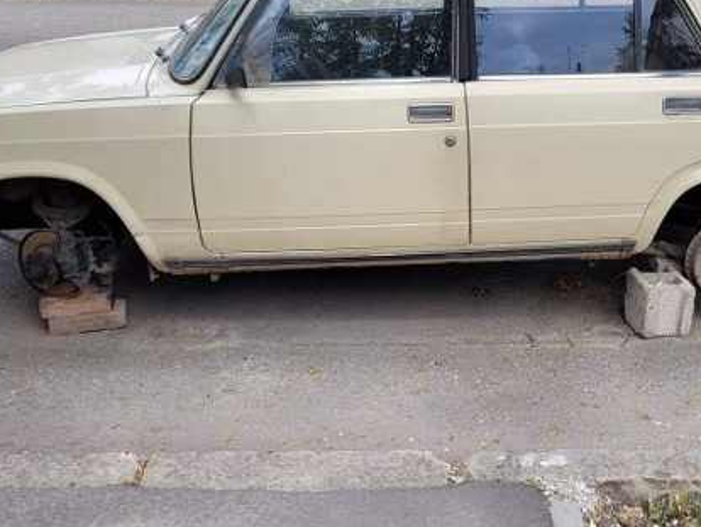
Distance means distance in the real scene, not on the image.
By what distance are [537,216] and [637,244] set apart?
49 cm

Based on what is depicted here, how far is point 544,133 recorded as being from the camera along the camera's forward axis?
176 inches

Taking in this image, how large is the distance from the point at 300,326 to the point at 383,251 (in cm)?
59

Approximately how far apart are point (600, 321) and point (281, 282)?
155 centimetres

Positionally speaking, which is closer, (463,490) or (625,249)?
(463,490)

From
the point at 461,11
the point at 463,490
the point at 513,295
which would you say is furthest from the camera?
the point at 513,295

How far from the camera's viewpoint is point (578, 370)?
457 centimetres

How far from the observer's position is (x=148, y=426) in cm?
431

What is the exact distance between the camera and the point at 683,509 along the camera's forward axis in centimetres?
358

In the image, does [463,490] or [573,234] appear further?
[573,234]

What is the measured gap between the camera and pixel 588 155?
451cm

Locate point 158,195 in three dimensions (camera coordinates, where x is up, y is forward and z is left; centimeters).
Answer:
(28, 461, 78)

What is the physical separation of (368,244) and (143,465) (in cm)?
135

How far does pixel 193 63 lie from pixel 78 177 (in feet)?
2.14

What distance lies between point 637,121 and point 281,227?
1527mm

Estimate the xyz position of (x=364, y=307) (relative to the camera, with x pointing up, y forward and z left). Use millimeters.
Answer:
(-203, 5227, -70)

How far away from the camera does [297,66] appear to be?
178 inches

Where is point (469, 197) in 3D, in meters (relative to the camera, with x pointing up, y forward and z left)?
(0.27, 4.58, -0.49)

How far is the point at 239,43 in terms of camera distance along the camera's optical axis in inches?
176

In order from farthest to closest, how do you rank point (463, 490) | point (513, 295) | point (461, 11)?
point (513, 295) > point (461, 11) > point (463, 490)

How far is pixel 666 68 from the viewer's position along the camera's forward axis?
14.8 feet

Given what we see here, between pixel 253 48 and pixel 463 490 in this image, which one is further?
pixel 253 48

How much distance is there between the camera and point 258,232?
4.67m
